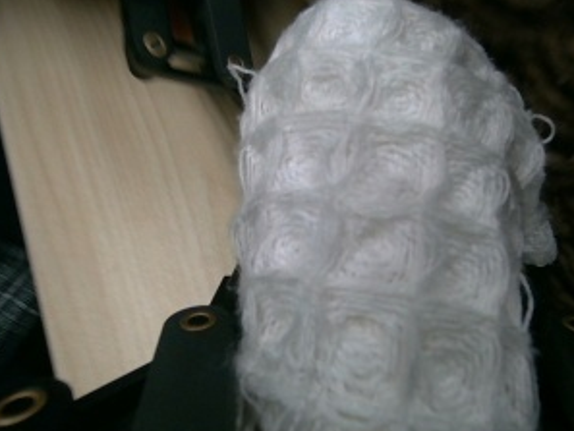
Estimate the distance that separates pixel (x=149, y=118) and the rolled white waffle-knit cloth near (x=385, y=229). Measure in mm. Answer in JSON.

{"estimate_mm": 142}

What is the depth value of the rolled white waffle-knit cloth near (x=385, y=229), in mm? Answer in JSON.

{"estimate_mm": 63}

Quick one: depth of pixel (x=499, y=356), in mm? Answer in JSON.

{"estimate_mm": 59}

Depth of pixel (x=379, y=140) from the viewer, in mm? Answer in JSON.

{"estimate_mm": 67}

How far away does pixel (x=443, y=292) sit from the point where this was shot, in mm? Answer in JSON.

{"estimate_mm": 60}

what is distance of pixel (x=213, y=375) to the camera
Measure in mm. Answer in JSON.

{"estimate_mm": 62}

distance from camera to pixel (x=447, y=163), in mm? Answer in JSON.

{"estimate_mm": 65}

